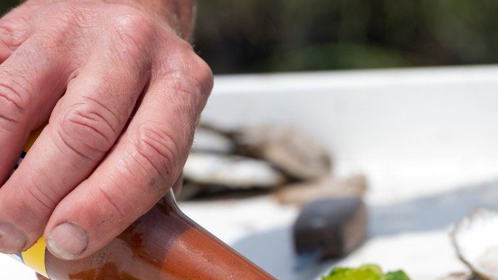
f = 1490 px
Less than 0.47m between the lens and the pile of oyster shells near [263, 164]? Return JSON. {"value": false}
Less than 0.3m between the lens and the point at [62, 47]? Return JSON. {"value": false}
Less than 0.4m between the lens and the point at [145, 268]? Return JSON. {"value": false}
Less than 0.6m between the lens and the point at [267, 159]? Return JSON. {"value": false}
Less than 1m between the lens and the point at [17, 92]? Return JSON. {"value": true}
